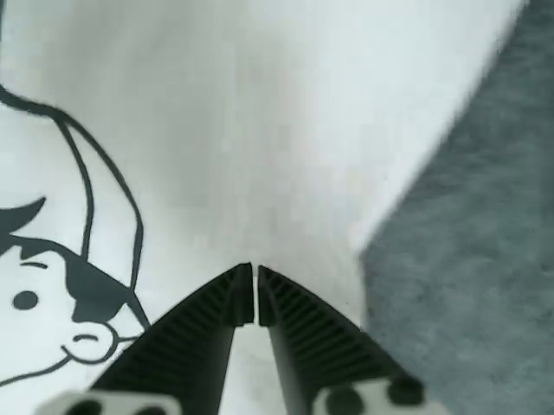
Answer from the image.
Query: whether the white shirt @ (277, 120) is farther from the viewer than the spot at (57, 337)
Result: no
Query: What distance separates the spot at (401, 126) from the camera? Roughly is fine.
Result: 14 centimeters
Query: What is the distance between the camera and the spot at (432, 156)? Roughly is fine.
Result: 15 centimeters
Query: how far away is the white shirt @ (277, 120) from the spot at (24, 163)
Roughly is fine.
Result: 10 centimeters
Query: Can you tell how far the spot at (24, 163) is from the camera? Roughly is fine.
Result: 15 centimeters
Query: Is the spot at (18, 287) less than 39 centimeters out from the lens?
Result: yes
